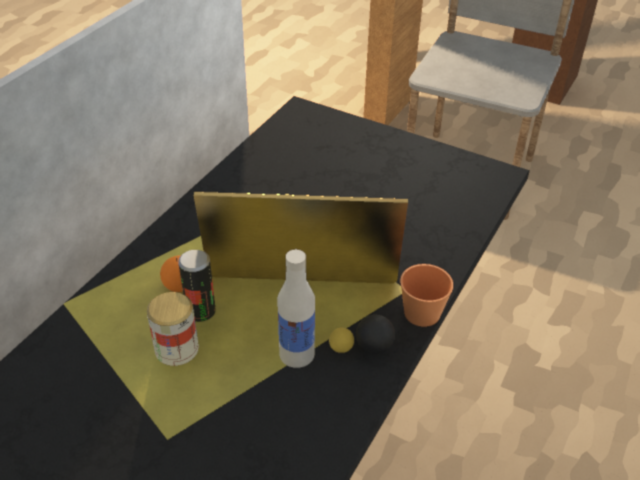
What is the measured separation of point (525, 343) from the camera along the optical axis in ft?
7.637

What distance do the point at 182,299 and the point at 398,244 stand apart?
1.268 ft

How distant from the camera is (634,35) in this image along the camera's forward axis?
3.784 m

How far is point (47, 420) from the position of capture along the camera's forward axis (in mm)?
1218

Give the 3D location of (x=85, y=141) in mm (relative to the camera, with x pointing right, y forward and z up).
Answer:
(-467, 1533, 196)

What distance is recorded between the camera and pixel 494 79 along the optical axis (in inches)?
101.32

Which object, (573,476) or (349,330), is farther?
(573,476)

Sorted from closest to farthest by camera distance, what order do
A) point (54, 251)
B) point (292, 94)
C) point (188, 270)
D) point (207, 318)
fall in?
1. point (188, 270)
2. point (207, 318)
3. point (54, 251)
4. point (292, 94)

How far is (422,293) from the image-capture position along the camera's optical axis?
1408 mm

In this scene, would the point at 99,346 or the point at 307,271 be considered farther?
the point at 307,271

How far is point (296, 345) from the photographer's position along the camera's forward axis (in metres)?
1.262

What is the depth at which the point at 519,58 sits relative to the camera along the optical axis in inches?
105.49

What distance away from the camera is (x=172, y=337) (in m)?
1.247

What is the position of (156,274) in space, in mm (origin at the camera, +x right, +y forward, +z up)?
(-310, 1460, -65)

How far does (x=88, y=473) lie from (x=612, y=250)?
203.1cm

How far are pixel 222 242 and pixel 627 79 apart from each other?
2717 millimetres

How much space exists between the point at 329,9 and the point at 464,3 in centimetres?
135.3
